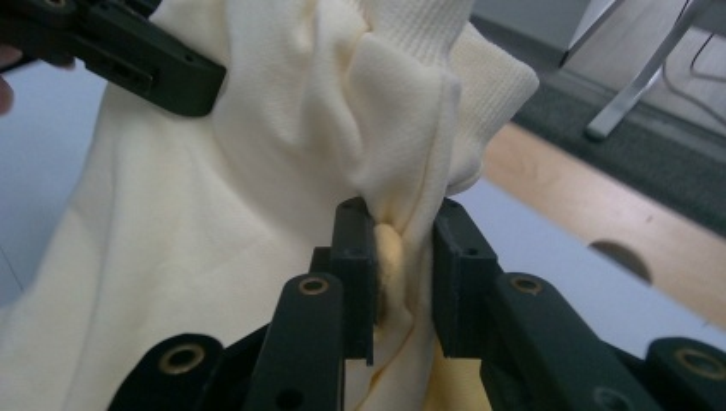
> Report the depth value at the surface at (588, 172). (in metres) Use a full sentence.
From the look of it, the surface at (588, 172) is 0.337 meters from the camera.
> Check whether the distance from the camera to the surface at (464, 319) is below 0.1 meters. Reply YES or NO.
YES
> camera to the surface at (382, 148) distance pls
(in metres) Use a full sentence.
Relative to the camera, the surface at (382, 148) sits at a depth of 0.090 meters.
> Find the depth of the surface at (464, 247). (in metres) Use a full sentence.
The distance from the camera to the surface at (464, 247) is 0.079 meters.
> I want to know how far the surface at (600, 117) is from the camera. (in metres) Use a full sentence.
The distance from the camera to the surface at (600, 117) is 1.209 meters.
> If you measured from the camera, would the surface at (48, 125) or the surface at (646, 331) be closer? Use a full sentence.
When the surface at (48, 125) and the surface at (646, 331) are compared by distance to the camera, the closer is the surface at (646, 331).
